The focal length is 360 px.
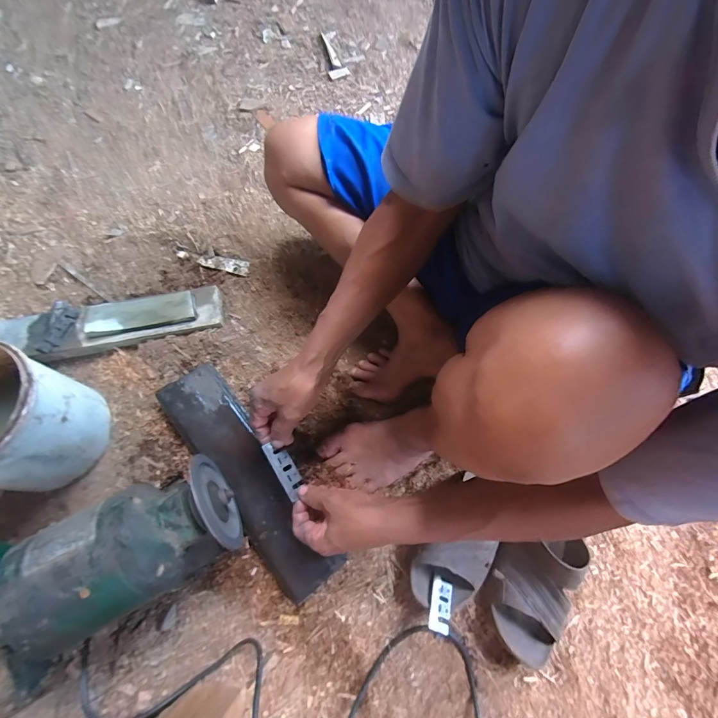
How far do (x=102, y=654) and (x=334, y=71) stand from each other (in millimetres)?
1163

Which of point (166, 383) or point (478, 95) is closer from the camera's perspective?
point (478, 95)

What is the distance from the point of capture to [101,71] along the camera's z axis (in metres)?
0.863

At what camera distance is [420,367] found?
0.553 m

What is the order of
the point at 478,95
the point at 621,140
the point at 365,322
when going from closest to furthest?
the point at 621,140 < the point at 478,95 < the point at 365,322

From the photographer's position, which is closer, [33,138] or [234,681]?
[234,681]

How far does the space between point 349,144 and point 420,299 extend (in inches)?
9.32

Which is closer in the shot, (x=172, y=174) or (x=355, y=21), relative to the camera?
(x=172, y=174)

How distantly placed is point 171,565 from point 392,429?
0.333 metres

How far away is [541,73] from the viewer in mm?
209

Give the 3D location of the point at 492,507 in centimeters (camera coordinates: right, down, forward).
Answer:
(14.1, 15.7, 38.4)

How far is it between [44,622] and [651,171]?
0.606 metres

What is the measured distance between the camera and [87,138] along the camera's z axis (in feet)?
2.636

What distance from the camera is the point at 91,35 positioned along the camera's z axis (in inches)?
35.21

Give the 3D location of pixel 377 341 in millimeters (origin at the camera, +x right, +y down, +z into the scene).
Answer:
(34, -33, 675)

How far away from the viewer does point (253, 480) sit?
1.781 feet

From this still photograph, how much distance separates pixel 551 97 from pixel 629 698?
766 mm

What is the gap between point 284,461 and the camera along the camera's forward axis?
1.587ft

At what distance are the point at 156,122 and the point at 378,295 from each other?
0.770 m

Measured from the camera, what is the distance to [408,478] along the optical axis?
0.596 metres

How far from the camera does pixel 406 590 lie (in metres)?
0.545

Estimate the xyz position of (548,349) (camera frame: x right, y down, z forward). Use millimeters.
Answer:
(106, -5, 204)

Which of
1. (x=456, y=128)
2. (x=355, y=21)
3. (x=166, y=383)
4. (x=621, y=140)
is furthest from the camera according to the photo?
(x=355, y=21)
